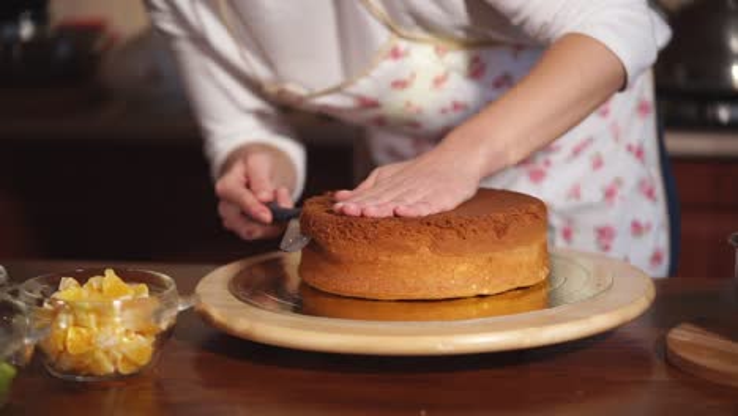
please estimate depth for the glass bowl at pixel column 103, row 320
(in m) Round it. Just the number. 1.6
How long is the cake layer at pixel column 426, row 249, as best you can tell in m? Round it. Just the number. 0.2
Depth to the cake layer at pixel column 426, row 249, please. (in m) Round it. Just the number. 1.7
